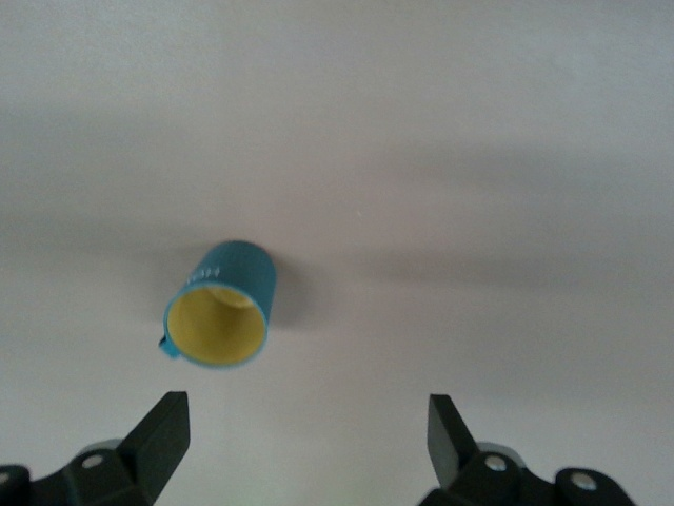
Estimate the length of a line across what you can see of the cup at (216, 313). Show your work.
Real size ≈ 11.2 cm
Endpoints: (208, 365), (229, 242)
Size in the image = √((229 - 208)² + (365 - 242)²) = 125 px
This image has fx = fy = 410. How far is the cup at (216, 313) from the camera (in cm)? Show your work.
Distance from the camera = focal length × real size / size in the image = 410 × 11.2 / 125 = 36.7 cm
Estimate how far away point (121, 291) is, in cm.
41.9
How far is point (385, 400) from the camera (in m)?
0.478
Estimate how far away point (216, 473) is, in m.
0.533
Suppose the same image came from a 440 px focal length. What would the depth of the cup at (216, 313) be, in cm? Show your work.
Distance from the camera = focal length × real size / size in the image = 440 × 11.2 / 125 = 39.4 cm
